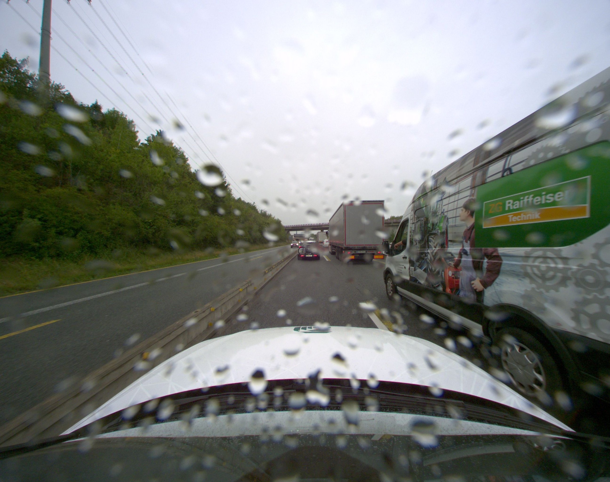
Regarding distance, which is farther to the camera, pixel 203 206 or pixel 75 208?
pixel 203 206

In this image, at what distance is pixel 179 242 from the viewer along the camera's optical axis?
22.4 metres

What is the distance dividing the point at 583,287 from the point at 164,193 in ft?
90.1

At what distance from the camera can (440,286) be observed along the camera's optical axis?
343 centimetres

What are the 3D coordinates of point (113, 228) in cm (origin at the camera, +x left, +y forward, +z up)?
(1228, 1429, 71)

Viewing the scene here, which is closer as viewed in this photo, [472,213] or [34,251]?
[472,213]

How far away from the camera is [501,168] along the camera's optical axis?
2.35 m

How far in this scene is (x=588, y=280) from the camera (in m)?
1.55

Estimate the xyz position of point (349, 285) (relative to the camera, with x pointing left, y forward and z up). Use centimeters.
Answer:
(-134, 764, -152)

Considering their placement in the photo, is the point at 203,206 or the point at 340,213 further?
the point at 203,206

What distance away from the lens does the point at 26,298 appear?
6447 mm

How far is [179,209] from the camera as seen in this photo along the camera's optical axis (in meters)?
22.7

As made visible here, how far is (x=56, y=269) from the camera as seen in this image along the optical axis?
32.8 feet

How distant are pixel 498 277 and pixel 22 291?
12271mm

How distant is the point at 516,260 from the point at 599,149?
0.99m

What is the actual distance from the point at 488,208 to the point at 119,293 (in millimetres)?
9138

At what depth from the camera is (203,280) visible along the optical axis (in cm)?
899

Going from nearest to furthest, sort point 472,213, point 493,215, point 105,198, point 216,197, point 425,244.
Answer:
point 493,215 < point 472,213 < point 425,244 < point 105,198 < point 216,197

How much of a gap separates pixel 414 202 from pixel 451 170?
1313mm

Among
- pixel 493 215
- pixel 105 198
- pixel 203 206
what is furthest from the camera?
pixel 203 206

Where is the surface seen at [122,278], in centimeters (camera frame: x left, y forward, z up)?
(811, 994, -165)

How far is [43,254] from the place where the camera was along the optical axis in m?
10.8

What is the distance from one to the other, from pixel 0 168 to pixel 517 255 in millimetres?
17847
